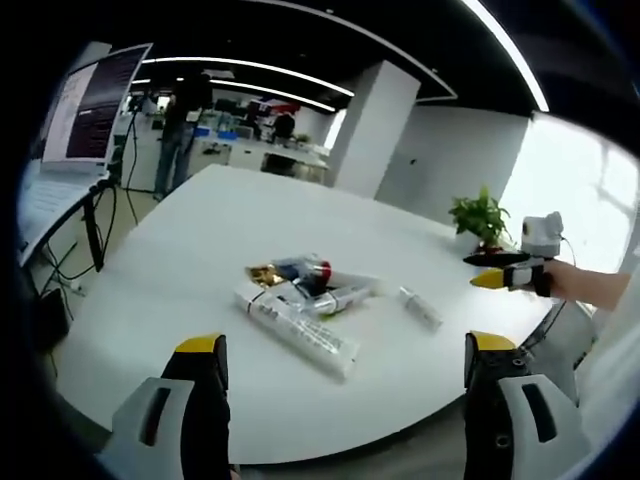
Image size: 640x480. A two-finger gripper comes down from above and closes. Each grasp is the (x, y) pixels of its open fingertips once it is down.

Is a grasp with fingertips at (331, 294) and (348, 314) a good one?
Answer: Yes

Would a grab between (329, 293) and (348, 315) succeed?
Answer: Yes

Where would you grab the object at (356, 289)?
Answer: [[312, 293], [337, 325]]

